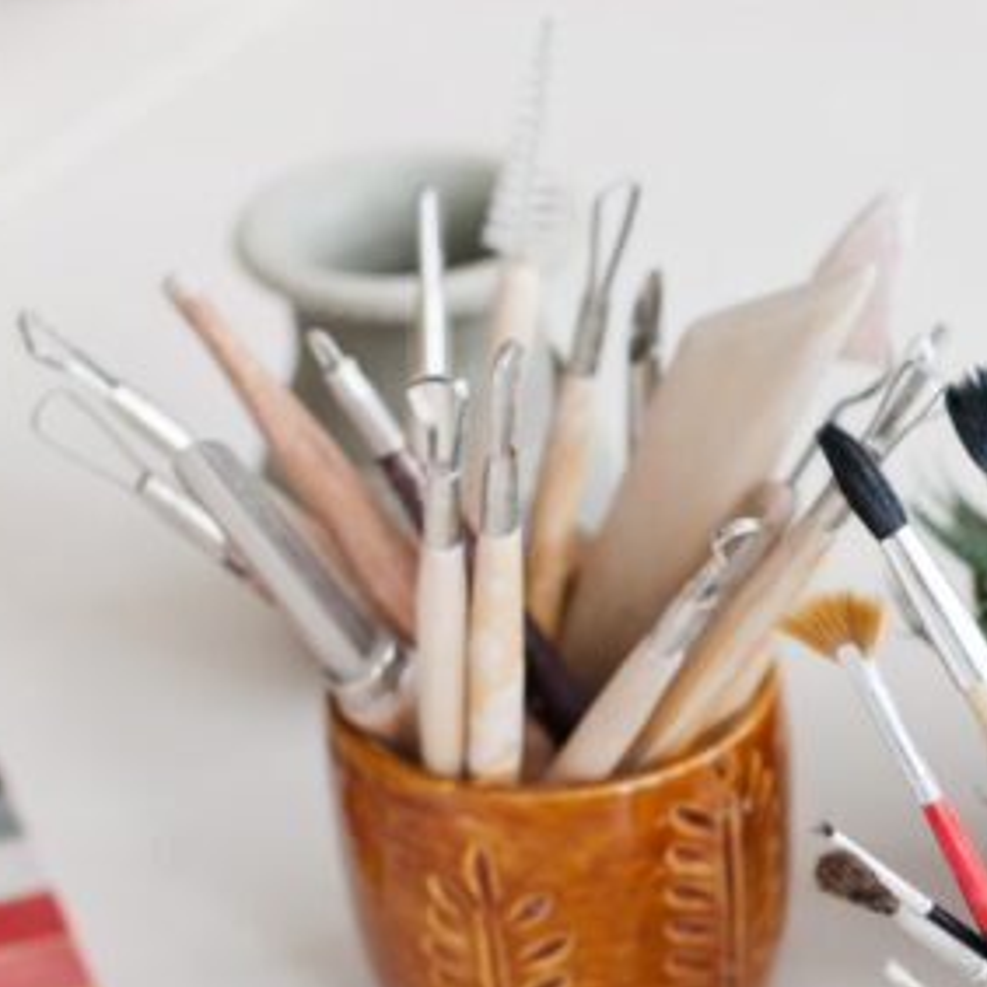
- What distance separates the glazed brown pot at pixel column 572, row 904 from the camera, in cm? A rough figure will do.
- 96 cm
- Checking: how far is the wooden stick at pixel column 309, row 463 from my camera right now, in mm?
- 962 mm
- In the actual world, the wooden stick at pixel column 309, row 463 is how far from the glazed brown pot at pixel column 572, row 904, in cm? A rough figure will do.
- 10 cm
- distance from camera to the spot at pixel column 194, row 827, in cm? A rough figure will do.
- 107 cm
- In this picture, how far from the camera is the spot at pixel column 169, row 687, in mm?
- 1119 mm
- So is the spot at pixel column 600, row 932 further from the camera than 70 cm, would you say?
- yes
